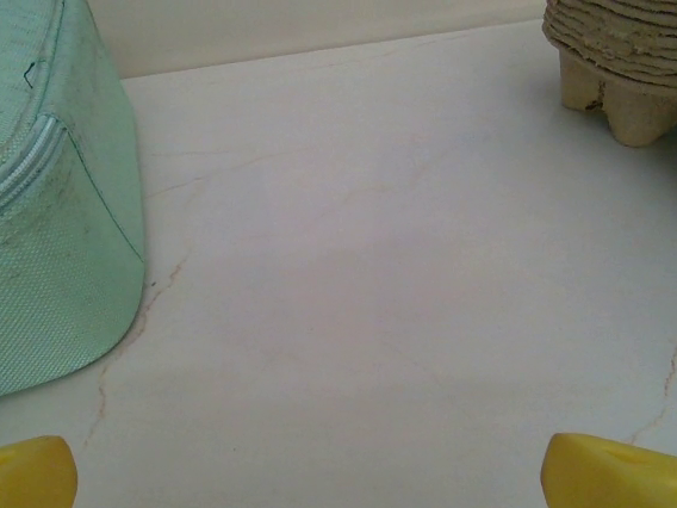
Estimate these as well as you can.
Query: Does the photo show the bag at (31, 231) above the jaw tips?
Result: yes
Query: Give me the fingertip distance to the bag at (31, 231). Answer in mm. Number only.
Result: 118
